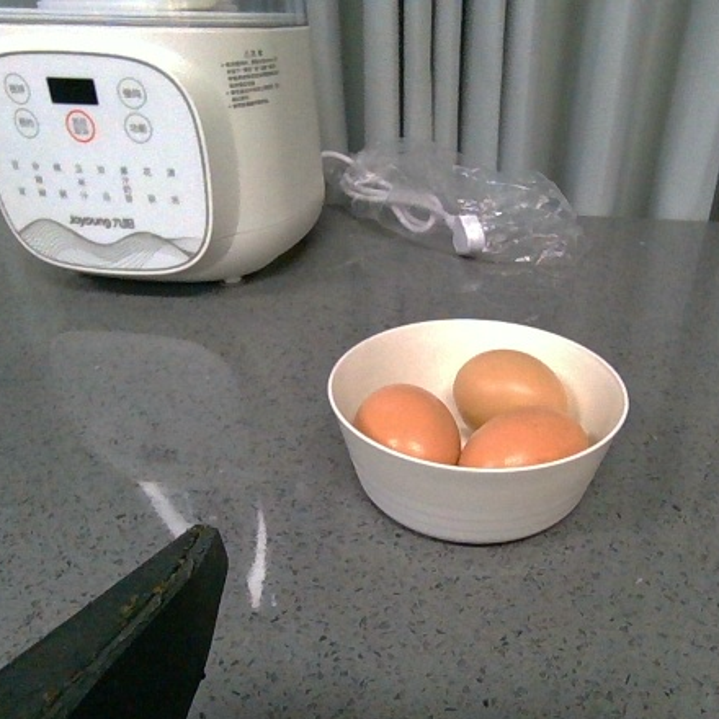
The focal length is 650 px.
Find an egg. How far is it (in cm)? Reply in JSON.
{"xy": [402, 417], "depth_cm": 25.0}
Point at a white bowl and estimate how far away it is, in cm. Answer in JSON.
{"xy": [446, 502], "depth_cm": 22.8}
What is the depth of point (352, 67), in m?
0.610
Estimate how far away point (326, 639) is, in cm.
21.1
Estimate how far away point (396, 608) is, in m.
0.222
